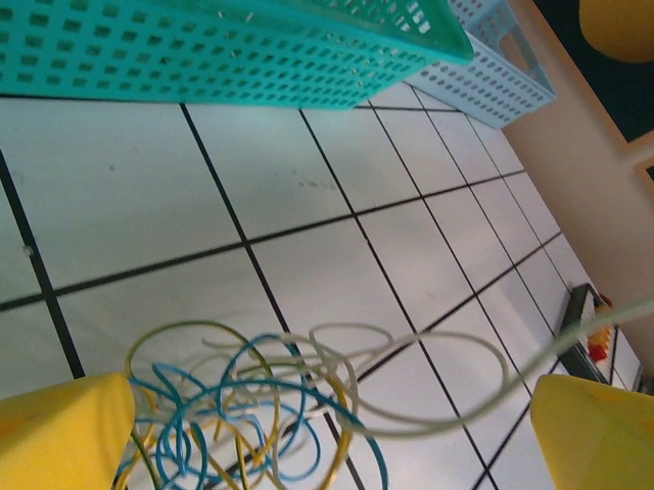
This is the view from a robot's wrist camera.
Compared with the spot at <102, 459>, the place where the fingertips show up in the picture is higher.
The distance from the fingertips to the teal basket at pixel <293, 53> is 192 mm.
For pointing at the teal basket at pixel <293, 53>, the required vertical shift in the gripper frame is up.
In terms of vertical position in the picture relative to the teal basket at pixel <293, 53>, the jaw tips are further down.
